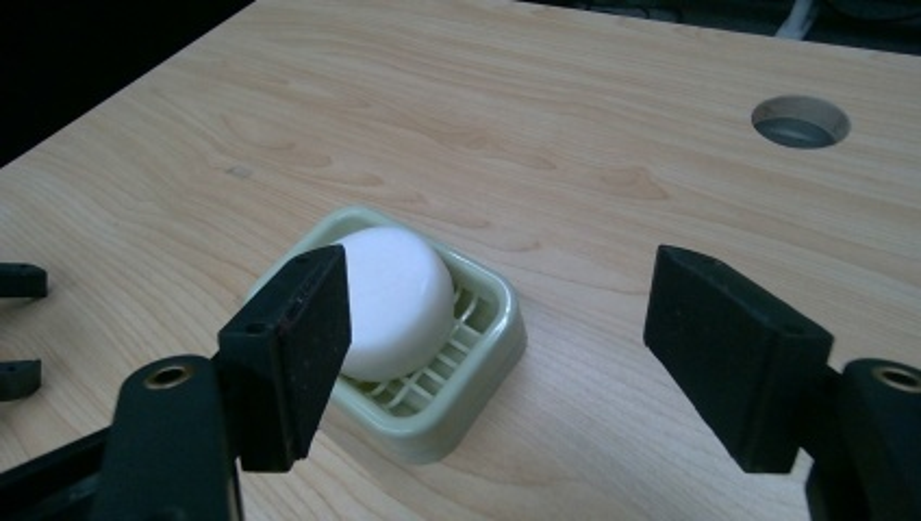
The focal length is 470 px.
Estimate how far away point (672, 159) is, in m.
0.28
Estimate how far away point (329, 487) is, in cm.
20.1
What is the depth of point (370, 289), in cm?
19.5
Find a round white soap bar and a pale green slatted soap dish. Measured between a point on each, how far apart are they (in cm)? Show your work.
Round white soap bar: pixel (400, 289), depth ≈ 19.3 cm
Pale green slatted soap dish: pixel (413, 411), depth ≈ 19.2 cm
Gap in the image plane ≈ 5.0 cm
Depth gap = 19.3 − 19.2 = 0.1 cm
Straight-line distance = √(gap in the image plane² + depth gap²) = √(5.0² + 0.1²) = 5.0 cm
